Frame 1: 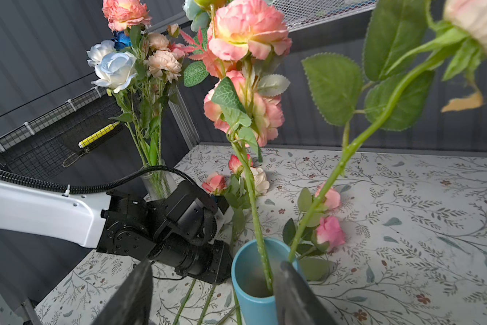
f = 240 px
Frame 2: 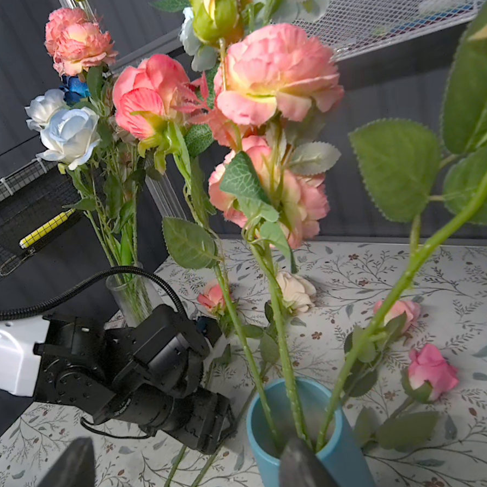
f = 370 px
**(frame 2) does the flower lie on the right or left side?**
left

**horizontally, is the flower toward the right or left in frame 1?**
left

